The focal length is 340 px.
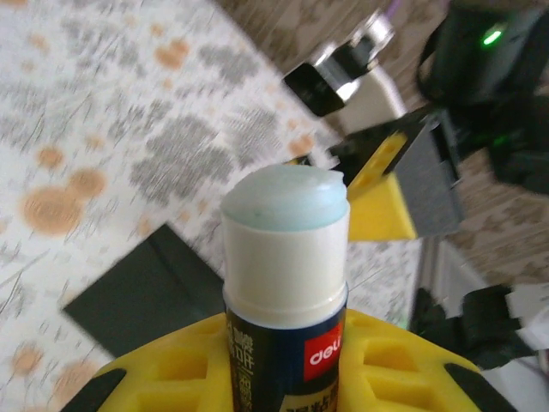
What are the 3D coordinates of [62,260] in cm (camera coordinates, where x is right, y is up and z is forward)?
(-17.9, -4.5, 27.5)

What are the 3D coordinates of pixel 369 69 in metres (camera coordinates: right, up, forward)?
(0.059, 0.088, 0.214)

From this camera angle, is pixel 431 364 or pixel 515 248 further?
pixel 515 248

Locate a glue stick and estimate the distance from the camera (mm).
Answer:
(286,249), 54 mm

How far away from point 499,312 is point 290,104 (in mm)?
454

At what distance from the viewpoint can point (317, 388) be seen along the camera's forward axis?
0.211ft

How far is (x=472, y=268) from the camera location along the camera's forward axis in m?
0.75

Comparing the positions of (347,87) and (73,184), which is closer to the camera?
(347,87)

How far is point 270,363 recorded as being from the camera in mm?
61

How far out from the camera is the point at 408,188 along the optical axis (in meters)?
0.16

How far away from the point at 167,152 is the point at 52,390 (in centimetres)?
25.3

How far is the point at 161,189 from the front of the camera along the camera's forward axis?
14.38 inches

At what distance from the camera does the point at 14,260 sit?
0.26m

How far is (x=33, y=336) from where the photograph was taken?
9.49 inches

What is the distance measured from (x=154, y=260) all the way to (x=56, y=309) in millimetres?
88

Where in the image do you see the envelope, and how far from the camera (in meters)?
[146, 296], 0.300 meters

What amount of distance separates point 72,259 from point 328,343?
28.5cm

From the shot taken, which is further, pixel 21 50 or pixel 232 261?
pixel 21 50

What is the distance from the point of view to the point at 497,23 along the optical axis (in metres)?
0.21
